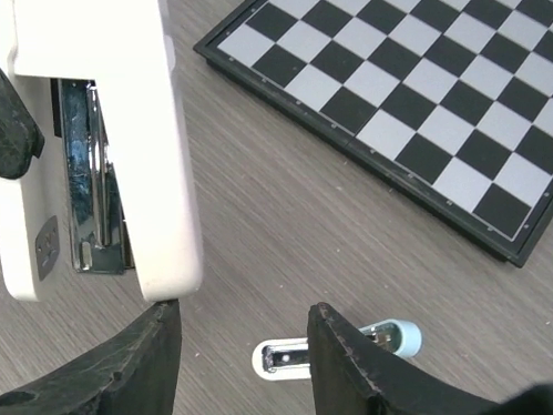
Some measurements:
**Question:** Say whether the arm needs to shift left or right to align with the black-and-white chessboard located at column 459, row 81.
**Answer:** I'm going with right.

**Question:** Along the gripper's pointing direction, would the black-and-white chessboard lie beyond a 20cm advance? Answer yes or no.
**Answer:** yes

